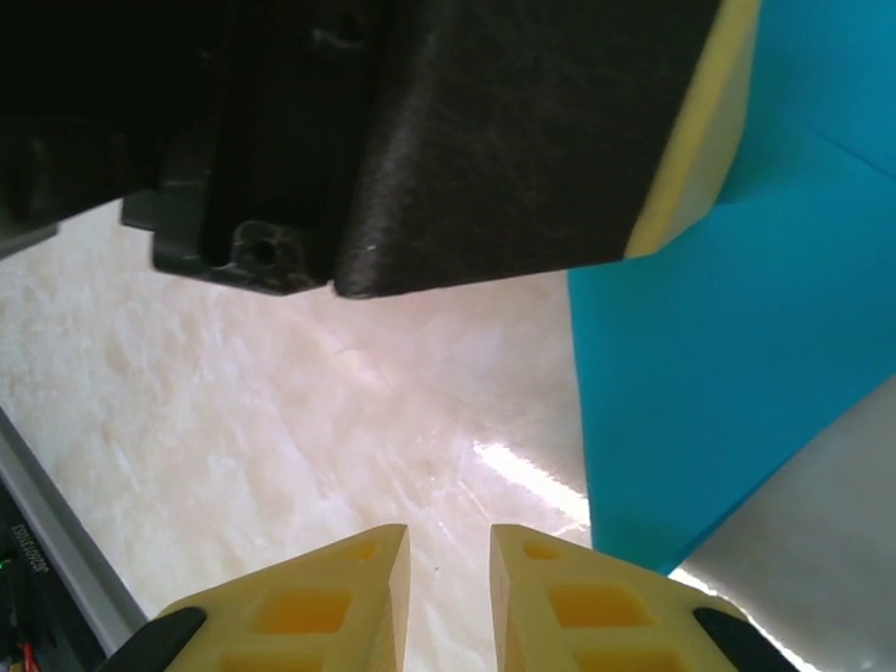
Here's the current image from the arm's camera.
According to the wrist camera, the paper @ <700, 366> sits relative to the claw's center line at 0.024 meters up.
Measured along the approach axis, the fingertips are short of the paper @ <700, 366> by 0.021 meters.
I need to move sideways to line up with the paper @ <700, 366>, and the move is 0.046 meters right.
